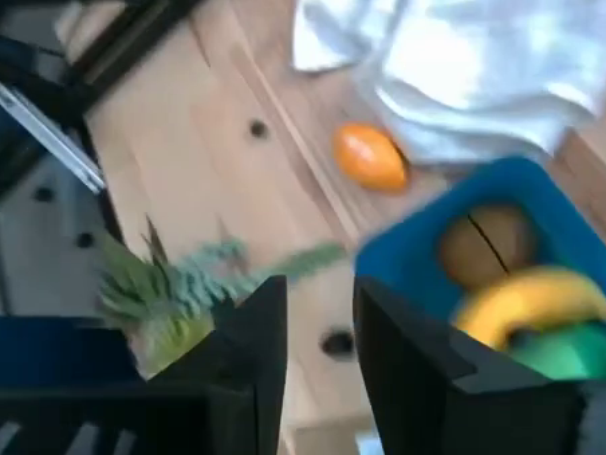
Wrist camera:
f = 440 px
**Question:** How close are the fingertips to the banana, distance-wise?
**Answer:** about 212 mm

